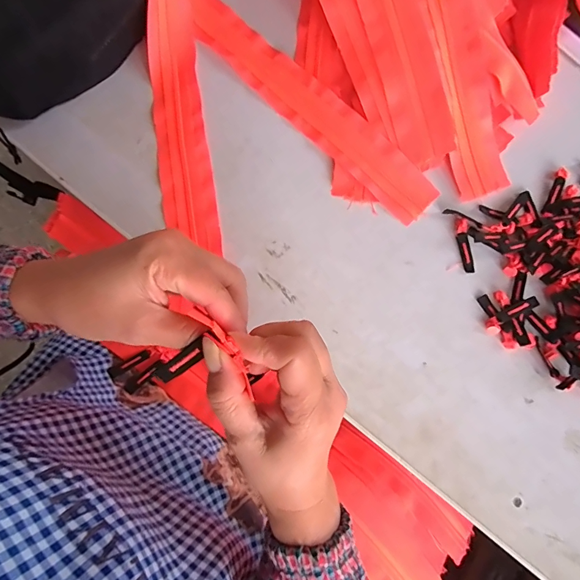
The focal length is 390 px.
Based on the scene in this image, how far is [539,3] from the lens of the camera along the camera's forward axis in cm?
48.6

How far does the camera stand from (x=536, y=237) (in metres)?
0.433

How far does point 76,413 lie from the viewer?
30.2 cm

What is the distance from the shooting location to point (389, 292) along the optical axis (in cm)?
43.6

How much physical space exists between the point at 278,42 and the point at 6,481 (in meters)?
0.580

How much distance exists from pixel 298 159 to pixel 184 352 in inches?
12.63

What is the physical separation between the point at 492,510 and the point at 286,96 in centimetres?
51.8

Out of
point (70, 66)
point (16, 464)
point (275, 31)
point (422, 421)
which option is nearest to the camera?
point (16, 464)

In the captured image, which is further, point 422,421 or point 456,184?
point 456,184

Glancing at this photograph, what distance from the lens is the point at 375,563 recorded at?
387 mm

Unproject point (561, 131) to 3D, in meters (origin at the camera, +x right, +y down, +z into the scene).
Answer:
(0.338, -0.198, 0.483)

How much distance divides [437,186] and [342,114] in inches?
5.63

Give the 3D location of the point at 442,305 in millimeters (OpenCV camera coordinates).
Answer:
(170, 17, 432)

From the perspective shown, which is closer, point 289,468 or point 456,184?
point 289,468

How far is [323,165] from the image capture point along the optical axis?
468 mm

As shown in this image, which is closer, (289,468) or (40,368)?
(289,468)

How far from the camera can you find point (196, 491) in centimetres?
33.2

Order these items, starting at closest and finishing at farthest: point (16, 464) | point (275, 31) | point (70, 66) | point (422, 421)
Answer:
1. point (16, 464)
2. point (422, 421)
3. point (70, 66)
4. point (275, 31)

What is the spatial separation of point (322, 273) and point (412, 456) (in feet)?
0.703

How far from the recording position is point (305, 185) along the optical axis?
1.525 feet

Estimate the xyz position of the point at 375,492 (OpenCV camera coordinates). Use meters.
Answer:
(0.092, 0.216, 0.413)

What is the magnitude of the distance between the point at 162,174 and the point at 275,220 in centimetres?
14.7

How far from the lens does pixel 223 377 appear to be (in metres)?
0.212
